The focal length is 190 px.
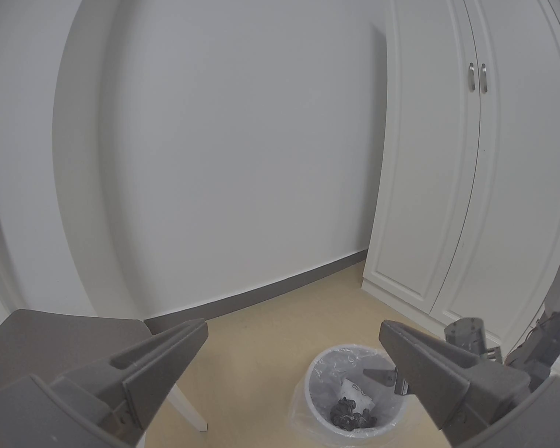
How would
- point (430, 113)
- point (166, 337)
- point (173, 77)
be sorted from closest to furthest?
1. point (166, 337)
2. point (173, 77)
3. point (430, 113)

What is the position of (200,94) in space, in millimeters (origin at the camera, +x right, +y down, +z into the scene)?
(-262, -421, 524)

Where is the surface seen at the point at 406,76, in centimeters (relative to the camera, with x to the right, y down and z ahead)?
(51.6, -62.3, 56.8)

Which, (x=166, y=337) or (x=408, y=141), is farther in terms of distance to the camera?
(x=408, y=141)

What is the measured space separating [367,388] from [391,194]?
0.739m

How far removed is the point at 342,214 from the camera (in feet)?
3.422

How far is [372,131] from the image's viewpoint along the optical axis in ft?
3.245

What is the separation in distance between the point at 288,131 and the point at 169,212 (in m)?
0.541

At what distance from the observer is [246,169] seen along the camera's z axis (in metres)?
0.690

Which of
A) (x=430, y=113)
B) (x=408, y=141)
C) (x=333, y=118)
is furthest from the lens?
(x=333, y=118)

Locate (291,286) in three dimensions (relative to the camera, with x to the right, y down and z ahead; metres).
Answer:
(0.060, 0.331, 0.979)

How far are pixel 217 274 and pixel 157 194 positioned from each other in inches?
15.14

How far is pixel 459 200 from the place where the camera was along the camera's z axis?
1.679 ft

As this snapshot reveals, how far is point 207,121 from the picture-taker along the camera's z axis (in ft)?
1.861

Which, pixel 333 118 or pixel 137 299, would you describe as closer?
pixel 137 299

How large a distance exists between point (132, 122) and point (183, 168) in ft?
0.725

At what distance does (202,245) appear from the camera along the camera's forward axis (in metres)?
0.681

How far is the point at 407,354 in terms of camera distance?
0.058 meters

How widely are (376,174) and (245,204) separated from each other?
34.33 inches

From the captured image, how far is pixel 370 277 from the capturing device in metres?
0.924

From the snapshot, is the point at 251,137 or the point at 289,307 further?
the point at 289,307

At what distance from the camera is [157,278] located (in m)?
0.617

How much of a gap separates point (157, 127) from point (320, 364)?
79.6cm
